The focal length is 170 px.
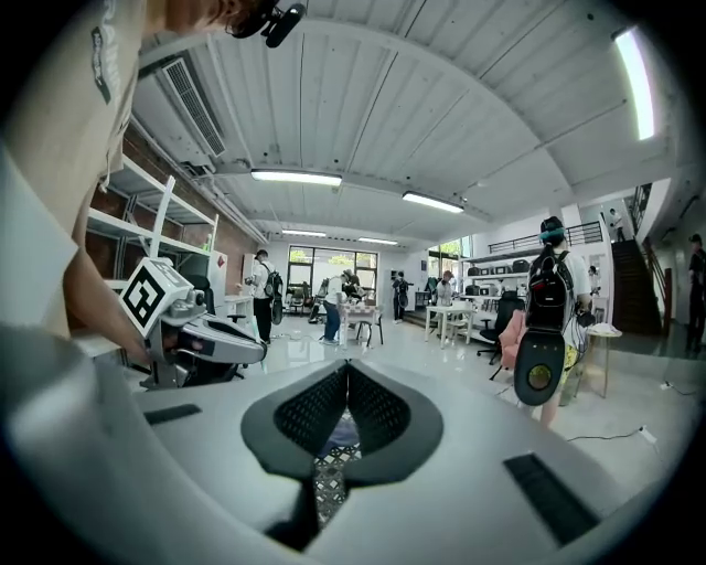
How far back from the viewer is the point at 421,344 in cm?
323.2

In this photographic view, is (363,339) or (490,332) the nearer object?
(490,332)

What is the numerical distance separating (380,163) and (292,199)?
2.016m

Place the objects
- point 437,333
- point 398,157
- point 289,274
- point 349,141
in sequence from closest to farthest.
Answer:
point 349,141 < point 398,157 < point 437,333 < point 289,274

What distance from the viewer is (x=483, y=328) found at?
307.8 cm

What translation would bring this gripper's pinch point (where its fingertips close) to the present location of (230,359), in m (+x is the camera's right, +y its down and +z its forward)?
(-0.137, 0.039, 0.051)

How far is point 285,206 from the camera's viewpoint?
3636mm

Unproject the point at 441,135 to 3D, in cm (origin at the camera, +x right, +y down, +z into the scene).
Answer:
(104.9, -172.7, 147.6)

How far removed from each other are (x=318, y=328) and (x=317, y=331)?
28.4 cm

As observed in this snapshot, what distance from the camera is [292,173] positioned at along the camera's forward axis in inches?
73.48

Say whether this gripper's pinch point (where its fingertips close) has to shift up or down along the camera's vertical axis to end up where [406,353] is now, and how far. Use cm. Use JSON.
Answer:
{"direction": "down", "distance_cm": 127.1}

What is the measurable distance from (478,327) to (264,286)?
4.552 metres

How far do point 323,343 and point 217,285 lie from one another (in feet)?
7.051

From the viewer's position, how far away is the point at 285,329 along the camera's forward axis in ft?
12.223

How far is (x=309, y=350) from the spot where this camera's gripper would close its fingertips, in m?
2.972

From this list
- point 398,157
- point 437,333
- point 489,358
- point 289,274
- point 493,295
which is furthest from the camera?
point 289,274

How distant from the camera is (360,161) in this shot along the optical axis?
2153 millimetres

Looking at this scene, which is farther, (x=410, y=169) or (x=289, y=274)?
(x=289, y=274)

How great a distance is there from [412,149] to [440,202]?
100.5 centimetres

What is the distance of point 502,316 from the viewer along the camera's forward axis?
7.549 feet

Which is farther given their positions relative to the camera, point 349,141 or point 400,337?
point 400,337

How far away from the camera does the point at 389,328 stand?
4.557 m

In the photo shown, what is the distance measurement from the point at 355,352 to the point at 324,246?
310.5 cm

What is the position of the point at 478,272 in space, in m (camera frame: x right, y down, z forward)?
(2.861, -0.185, 3.319)

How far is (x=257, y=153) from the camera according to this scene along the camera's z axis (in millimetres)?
1873

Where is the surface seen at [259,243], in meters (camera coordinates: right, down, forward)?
(-2.834, -1.110, 4.598)

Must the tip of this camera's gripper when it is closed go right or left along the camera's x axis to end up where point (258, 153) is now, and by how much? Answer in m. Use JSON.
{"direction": "left", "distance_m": 1.365}
